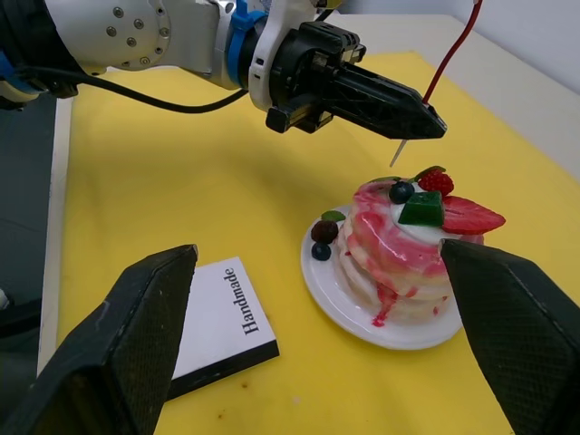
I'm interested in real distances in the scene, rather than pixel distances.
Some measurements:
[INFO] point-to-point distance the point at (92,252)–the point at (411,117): 22.8 cm
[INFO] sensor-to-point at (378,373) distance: 22.5 cm
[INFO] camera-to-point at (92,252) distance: 24.8 cm
